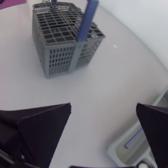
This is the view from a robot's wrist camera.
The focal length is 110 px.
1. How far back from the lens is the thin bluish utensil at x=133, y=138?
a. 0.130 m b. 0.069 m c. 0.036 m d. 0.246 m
d.
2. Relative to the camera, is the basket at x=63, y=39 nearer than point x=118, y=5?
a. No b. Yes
b.
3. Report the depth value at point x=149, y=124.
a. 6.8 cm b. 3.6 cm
a.
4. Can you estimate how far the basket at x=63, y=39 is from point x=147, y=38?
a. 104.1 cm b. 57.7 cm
b.
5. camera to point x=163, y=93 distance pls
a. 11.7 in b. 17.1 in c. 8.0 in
a.
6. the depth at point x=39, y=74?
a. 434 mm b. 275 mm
b.
